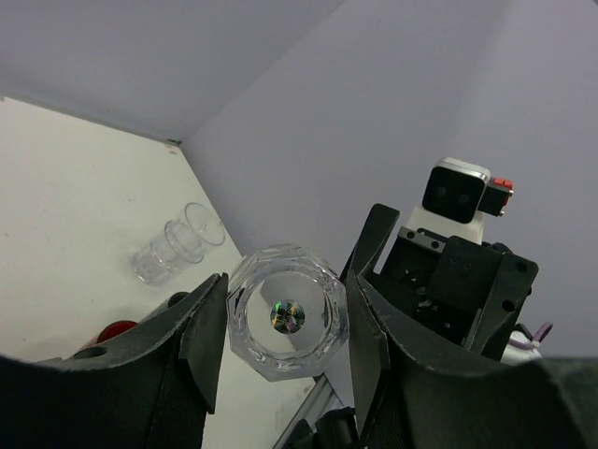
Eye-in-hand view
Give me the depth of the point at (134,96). 30.4 inches
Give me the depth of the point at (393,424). 2.8 inches
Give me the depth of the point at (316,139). 35.9 inches
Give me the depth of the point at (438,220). 11.4 inches
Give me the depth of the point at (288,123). 36.8 inches
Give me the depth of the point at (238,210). 38.5 inches
